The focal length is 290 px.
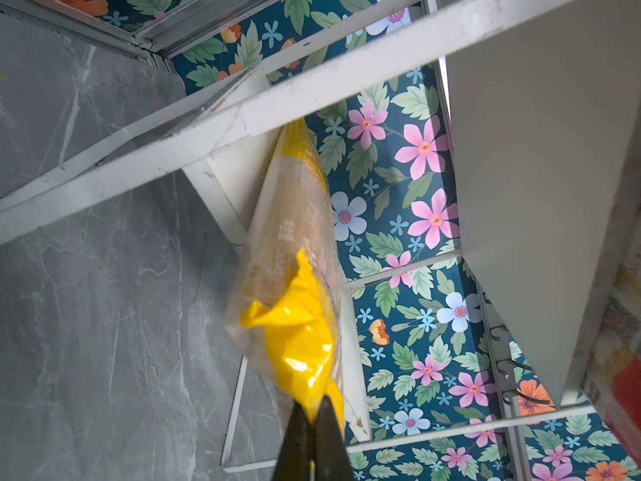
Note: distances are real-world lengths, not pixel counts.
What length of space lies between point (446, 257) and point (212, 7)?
487 millimetres

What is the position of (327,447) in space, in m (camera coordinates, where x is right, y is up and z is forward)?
(0.002, -0.047, 0.068)

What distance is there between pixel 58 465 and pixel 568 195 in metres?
0.33

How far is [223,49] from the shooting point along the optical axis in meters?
0.48

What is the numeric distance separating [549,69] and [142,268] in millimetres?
333

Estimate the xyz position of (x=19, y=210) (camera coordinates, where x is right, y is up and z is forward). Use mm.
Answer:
(-135, 12, 126)

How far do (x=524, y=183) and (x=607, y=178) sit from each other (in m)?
0.07

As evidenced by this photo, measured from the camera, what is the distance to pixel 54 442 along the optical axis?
172 millimetres

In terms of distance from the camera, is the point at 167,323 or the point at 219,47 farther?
the point at 219,47

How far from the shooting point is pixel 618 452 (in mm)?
647

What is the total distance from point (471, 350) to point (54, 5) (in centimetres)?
82.8

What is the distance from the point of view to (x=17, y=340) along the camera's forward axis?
17.0 centimetres

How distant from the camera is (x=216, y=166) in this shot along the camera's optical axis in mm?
127

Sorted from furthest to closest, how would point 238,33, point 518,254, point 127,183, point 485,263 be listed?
point 238,33 → point 485,263 → point 518,254 → point 127,183

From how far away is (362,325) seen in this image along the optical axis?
616 millimetres

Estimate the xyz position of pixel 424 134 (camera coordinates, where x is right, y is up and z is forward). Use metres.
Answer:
(0.174, 0.166, 0.491)

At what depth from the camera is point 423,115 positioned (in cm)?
48.2

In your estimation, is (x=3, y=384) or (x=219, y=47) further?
(x=219, y=47)

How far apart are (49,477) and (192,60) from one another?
1.724 feet

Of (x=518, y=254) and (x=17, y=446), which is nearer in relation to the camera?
(x=17, y=446)

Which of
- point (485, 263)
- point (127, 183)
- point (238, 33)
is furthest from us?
point (238, 33)

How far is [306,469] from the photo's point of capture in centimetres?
6.3

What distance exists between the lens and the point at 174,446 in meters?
0.25
